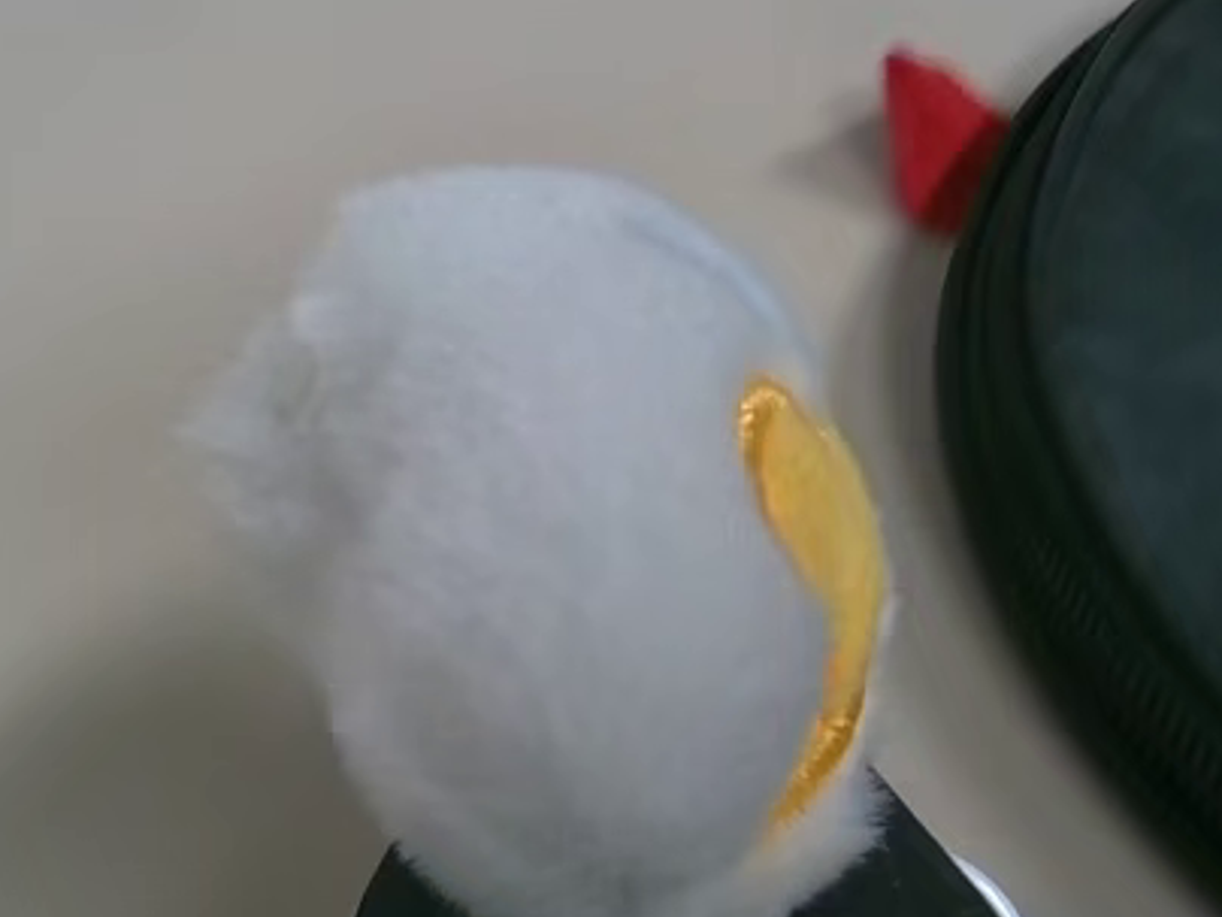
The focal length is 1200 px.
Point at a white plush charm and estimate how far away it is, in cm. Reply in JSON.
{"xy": [536, 479], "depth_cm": 6.0}
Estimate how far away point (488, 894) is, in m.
0.06
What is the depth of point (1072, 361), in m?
0.14
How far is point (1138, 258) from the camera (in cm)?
14.4
